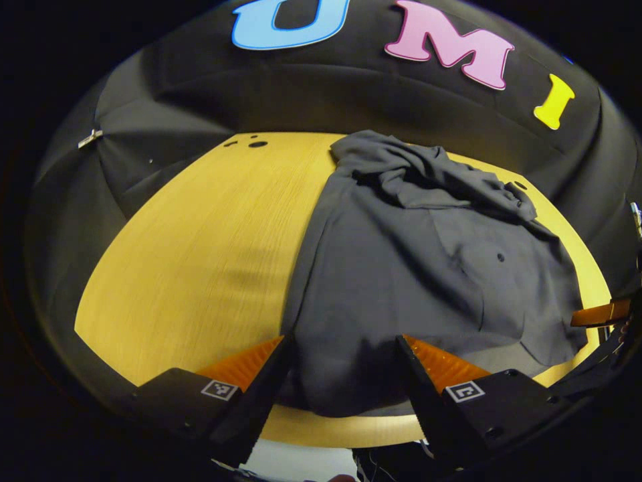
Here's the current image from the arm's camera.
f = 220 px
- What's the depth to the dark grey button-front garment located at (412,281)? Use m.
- ~0.204 metres.
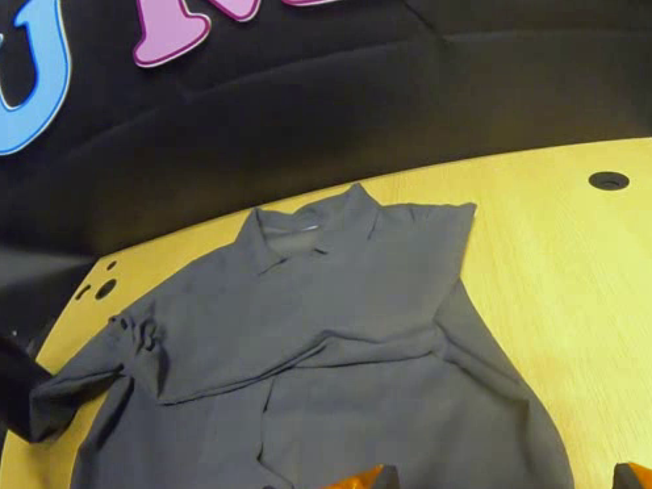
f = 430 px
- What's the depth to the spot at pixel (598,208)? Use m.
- ~0.429 metres.
